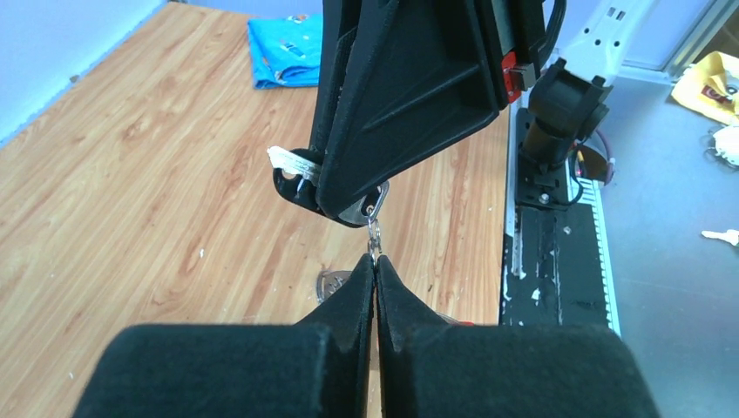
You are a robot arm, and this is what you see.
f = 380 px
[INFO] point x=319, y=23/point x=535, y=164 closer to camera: Point x=535, y=164.
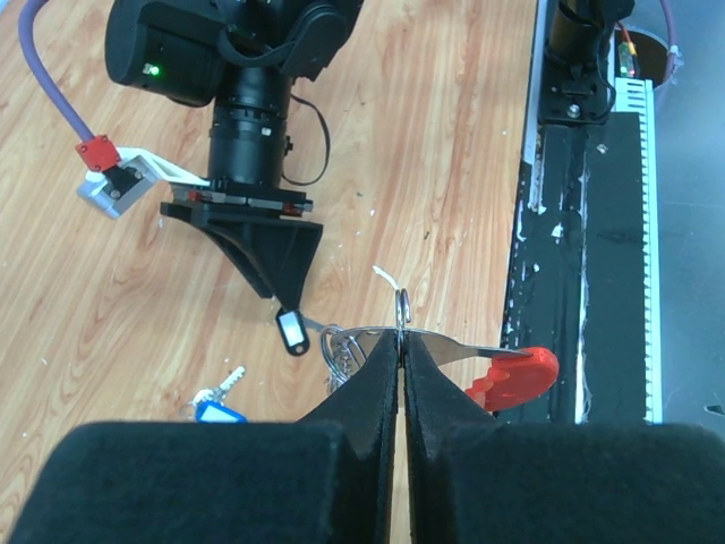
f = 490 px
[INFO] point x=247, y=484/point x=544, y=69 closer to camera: Point x=247, y=484.
